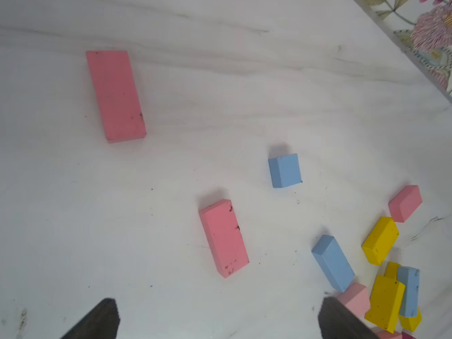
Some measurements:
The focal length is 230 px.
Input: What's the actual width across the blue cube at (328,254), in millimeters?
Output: 32 mm
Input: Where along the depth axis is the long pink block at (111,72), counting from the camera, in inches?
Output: 6.5 in
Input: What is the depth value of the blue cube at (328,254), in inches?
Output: 10.3 in
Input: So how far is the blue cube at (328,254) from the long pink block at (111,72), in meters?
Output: 0.271 m
